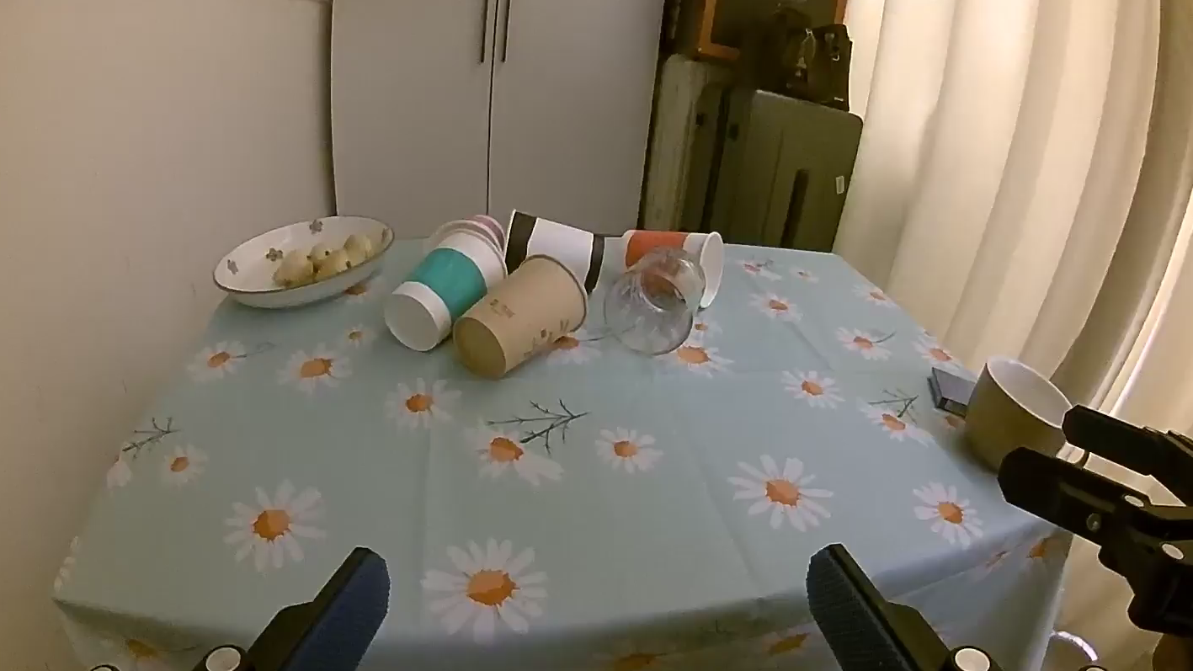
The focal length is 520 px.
Input: In the camera's frame, what displacement brings the teal-banded white paper cup near <462, 268> to where the pale-blue daisy-print cloth near <598, 529> is? Give left/right, up/down and forward/back. In m, please.
Output: Right 0.108 m, down 0.176 m and back 0.115 m.
Input: Would the tan cup near <537, 306> be narrow enough to fit between fingers spread 0.08 m apart?
Output: Yes.
Input: With respect to the tan cup near <537, 306>, what is the relative position of the pale-blue daisy-print cloth near <598, 529> along the camera's left/right, up/down and forward/back axes? In m, please.
Output: Right 0.044 m, down 0.139 m and back 0.091 m.
